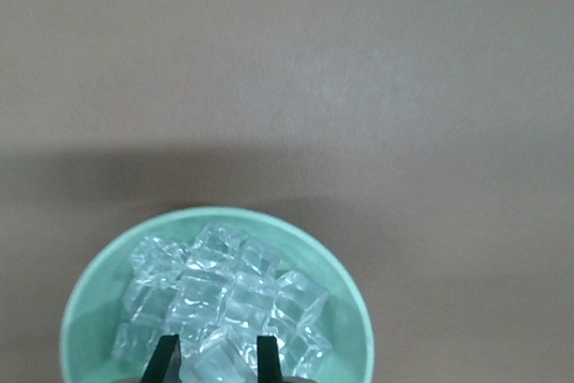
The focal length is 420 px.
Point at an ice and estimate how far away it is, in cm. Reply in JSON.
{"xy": [300, 299], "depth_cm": 20.3}
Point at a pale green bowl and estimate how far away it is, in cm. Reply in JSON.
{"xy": [93, 308], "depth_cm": 19.0}
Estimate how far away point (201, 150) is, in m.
0.217
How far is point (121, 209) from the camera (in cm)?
22.2
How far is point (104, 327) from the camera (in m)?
0.200
